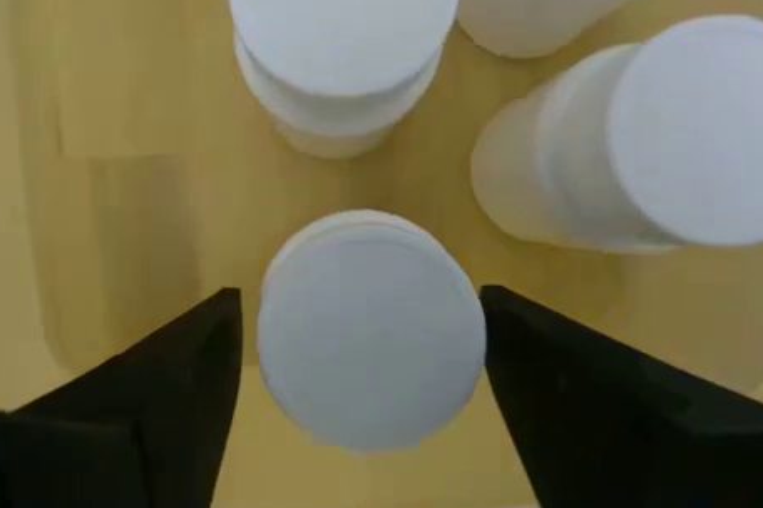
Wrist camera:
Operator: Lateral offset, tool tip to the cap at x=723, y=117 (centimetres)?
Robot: Right 5.1 centimetres
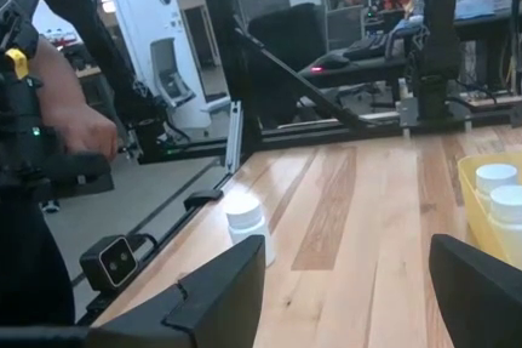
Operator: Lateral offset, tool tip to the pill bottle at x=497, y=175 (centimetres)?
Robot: Right 15.7 centimetres
